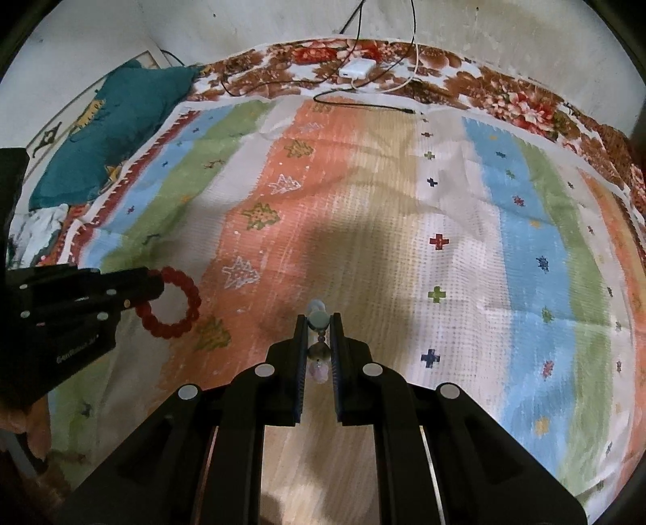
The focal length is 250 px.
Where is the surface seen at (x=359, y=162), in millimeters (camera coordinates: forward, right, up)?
(315, 51, 139)

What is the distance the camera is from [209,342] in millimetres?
206

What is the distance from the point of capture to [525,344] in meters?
0.167

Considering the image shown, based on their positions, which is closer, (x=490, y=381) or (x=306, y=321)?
(x=306, y=321)

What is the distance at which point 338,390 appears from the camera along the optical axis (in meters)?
0.073

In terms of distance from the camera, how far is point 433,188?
0.285 m

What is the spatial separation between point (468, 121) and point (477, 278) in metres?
0.365

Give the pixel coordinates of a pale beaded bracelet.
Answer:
(317, 318)

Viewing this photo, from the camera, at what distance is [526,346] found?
16.6 centimetres

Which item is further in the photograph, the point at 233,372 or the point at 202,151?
the point at 202,151

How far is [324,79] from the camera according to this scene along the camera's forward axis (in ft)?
1.621

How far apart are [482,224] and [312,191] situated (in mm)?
203

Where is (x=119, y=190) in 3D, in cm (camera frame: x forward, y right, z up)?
(36.5, -41.6, 15.2)

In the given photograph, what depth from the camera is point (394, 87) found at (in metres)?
0.446

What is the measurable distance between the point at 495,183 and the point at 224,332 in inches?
15.24

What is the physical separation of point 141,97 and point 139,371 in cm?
74.1

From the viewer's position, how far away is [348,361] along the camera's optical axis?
8.5 centimetres
